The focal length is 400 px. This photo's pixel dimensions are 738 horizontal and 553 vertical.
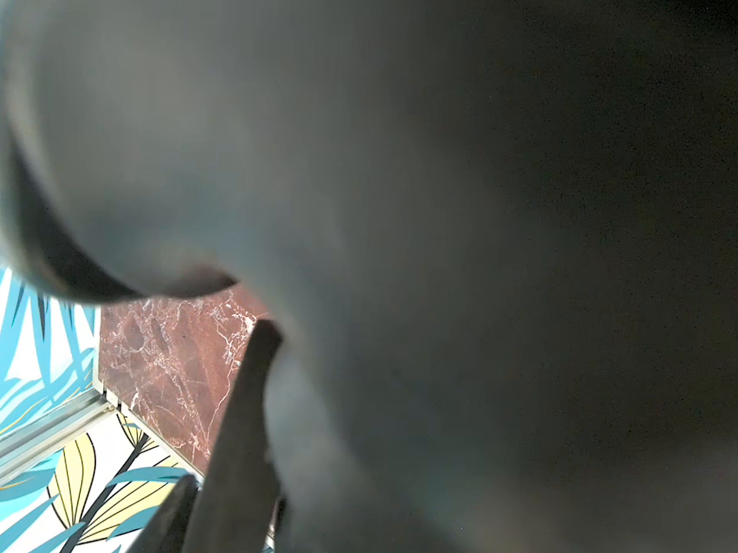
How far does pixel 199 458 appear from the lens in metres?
0.41

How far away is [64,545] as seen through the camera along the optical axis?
1.271 ft

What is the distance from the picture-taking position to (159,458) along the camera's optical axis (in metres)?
0.50

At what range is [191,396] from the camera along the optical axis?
15.27 inches

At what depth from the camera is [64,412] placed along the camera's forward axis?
46.5 cm

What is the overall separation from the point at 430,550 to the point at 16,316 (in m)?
0.49

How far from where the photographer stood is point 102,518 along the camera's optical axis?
1.379ft

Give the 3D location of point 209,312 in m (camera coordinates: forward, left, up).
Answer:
(0.346, 0.146, -0.030)

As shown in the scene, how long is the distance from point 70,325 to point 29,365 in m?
0.06

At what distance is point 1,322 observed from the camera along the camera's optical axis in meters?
0.36

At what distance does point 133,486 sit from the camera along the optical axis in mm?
460

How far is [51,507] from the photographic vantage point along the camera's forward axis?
1.339ft

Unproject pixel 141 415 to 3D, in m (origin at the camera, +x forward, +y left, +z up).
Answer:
(0.436, 0.265, -0.151)

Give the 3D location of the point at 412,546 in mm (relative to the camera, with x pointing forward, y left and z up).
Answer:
(60, -6, -36)
